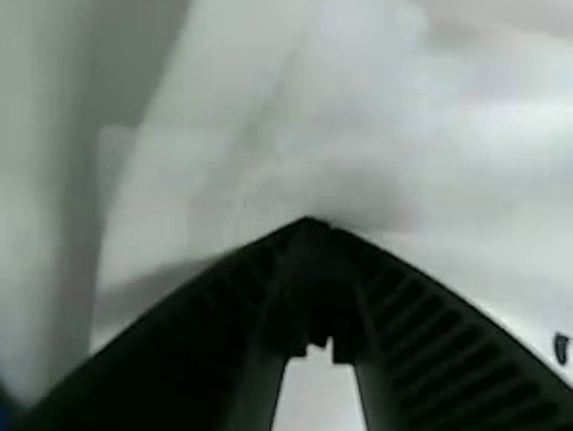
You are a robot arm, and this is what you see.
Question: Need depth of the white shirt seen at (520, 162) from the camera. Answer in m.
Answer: ~0.134 metres

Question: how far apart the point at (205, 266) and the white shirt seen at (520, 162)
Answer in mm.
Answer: ~52 millimetres

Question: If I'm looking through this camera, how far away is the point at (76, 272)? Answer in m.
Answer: ~0.143 metres

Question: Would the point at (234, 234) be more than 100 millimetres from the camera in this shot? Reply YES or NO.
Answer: YES

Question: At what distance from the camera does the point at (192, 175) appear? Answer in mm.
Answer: ~134 millimetres

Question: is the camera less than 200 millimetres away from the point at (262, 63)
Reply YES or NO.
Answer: YES

